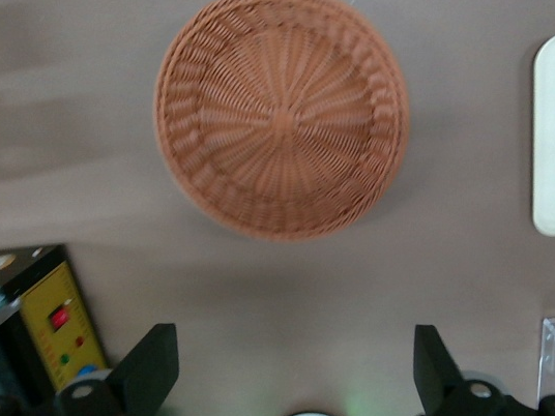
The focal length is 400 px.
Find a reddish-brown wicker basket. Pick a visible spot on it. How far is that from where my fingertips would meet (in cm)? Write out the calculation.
Where the fingertips would meet: at (299, 330), depth ≈ 16.3 cm
Reddish-brown wicker basket: at (283, 104), depth ≈ 49.7 cm
Forward = object depth - fingertip depth = 49.7 - 16.3 = 33.4 cm
Right of the fingertips ≈ -4.5 cm
Down from the fingertips ≈ -17.4 cm
Total distance = sqrt(forward^2 + right^2 + down^2) = sqrt(33.4^2 + (-4.5)^2 + (-17.4)^2) = 37.9 cm
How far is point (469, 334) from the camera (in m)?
0.634
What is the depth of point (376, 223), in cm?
56.6
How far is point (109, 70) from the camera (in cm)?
49.3
